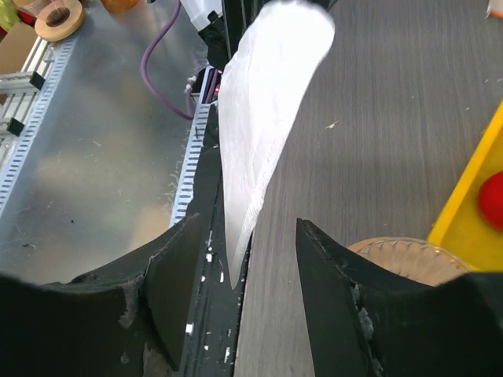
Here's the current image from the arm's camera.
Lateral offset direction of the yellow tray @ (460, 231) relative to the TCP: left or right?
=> right
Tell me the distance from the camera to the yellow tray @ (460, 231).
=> approx. 37.1cm
